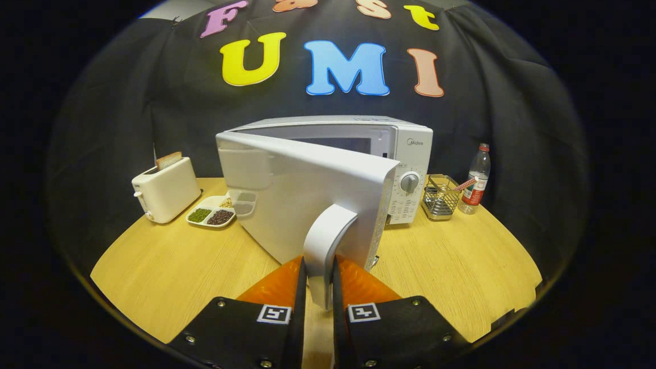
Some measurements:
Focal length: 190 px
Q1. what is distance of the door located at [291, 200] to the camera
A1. It's 0.169 metres away.

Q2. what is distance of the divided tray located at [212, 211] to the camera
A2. It's 0.442 metres away.

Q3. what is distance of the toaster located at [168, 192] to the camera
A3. It's 0.374 metres away.

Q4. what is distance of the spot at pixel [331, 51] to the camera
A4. It's 0.558 metres away.

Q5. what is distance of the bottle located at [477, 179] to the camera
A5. It's 0.296 metres away.

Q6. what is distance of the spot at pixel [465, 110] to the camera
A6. It's 0.609 metres away.

